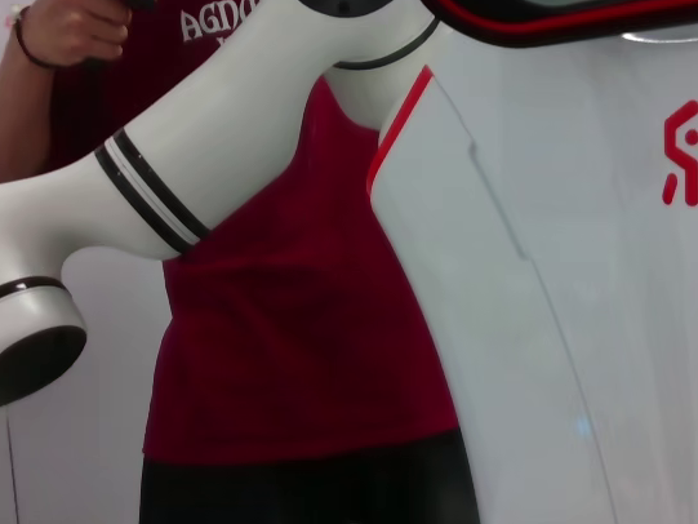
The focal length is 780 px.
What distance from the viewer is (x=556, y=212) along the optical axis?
0.26 meters

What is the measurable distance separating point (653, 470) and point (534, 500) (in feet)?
0.19

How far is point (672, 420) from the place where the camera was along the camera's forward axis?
0.24 meters

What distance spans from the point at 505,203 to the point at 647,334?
69 millimetres

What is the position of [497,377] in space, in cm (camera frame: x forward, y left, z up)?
(30.2, -5.7, -4.4)

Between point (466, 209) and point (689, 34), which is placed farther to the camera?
point (466, 209)

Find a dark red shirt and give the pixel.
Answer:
[283,340]

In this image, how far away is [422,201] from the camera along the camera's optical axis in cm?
31.8

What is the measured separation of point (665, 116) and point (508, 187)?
2.67 inches

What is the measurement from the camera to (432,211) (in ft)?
1.03

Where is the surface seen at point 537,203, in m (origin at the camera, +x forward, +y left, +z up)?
(0.270, -0.065, 0.020)

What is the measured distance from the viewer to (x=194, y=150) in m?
0.42

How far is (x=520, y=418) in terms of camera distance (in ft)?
0.97

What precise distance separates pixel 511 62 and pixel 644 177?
65mm

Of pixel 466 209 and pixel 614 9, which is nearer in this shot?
pixel 614 9

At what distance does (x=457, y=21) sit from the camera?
23.2 cm

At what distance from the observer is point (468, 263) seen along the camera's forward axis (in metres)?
0.30
